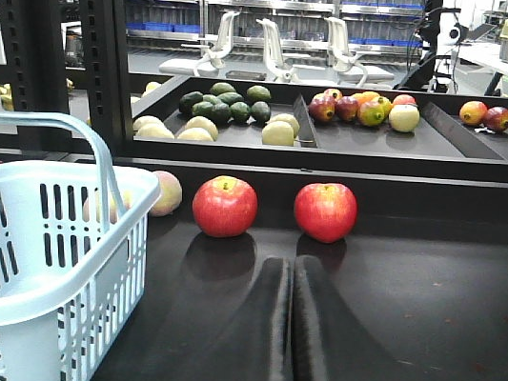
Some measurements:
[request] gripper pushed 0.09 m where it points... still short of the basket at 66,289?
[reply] Yes
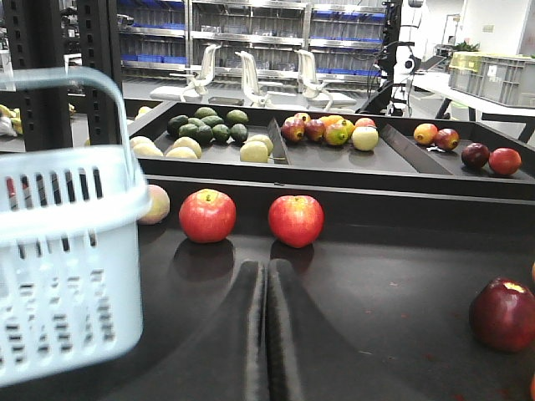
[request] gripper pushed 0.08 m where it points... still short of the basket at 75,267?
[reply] Yes
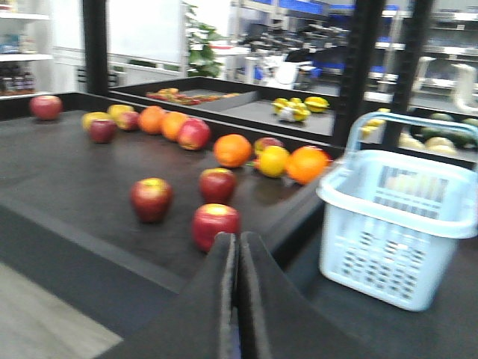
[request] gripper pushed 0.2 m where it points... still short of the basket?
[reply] Yes
